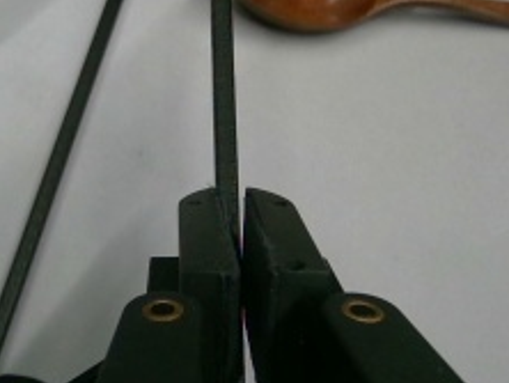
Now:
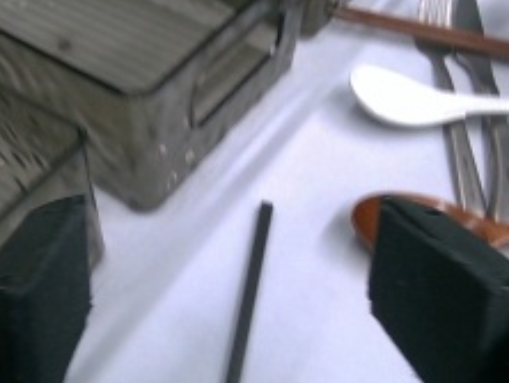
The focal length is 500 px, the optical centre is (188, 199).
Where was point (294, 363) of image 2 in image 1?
[145, 120]
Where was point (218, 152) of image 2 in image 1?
out of view
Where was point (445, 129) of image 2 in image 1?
out of view
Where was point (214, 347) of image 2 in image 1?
[51, 104]
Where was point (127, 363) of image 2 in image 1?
out of view
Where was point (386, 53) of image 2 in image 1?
out of view
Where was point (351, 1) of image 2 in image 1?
out of view
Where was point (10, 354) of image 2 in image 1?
on the gripper
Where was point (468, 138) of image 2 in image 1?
out of view
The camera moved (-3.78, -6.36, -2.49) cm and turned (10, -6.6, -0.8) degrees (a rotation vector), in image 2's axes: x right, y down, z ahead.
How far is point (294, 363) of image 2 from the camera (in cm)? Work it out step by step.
Match in image 1: (145, 120)
Lens distortion: small
Corrected for the turn = (145, 120) rotated by (-10, 6.6, 0.8) degrees = (204, 208)
Disparity in y = 208 - 363 = -155 px
Pixels from centre = 208 - 199 = 9 px
Depth = (focal length * move down - pixels from centre * move ahead) / disparity = (500 * (-6.36) - 9 * (-2.49)) / (-155) = (-3180 - (-22.41)) / (-155) = -3157.59 / (-155) = 20.4 cm
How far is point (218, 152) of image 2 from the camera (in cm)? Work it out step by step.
Match in image 1: out of view, so can't triangulate
Depth ≈ 27.0 cm
